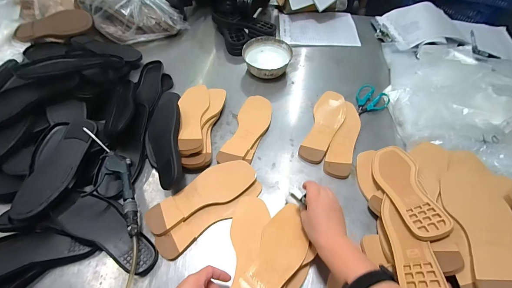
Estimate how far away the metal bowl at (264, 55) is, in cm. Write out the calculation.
Endpoints: (241, 55), (292, 55)
Actual size ≈ 16.1 cm
Size in the image = 292 − 241 = 51 px
Focal length ≈ 240 px
Distance from the camera = focal length × actual size / size in the image = 240 × 16.1 / 51 = 75.8 cm
